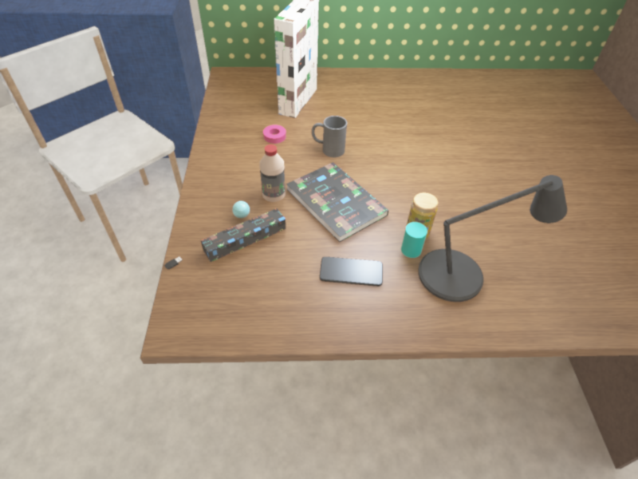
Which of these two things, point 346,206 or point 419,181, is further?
point 419,181

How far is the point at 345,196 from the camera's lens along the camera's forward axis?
120.1 cm

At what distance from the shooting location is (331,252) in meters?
1.100

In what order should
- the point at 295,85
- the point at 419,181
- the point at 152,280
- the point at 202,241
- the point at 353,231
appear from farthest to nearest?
the point at 152,280 → the point at 295,85 → the point at 419,181 → the point at 353,231 → the point at 202,241

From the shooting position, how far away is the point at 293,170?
51.05 inches

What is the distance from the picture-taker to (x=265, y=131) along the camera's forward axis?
138.4 cm

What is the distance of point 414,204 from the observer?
42.01 inches

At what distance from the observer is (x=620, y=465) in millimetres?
1584

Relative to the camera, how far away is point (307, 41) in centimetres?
137.5

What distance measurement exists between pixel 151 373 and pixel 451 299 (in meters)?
1.302

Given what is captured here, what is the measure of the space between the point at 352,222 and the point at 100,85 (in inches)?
71.91

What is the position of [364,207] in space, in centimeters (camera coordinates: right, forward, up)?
(11.8, 117.7, 8.3)

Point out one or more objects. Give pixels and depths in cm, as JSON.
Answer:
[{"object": "ball", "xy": [241, 209], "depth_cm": 113.7}, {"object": "book", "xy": [336, 201], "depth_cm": 118.8}, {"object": "box", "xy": [296, 55], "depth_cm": 132.5}]

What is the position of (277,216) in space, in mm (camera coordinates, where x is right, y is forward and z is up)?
(-102, 1121, 56)

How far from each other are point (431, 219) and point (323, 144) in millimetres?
425

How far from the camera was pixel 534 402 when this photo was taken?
1.762 metres

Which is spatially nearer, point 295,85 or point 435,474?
point 295,85

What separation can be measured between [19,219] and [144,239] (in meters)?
0.673
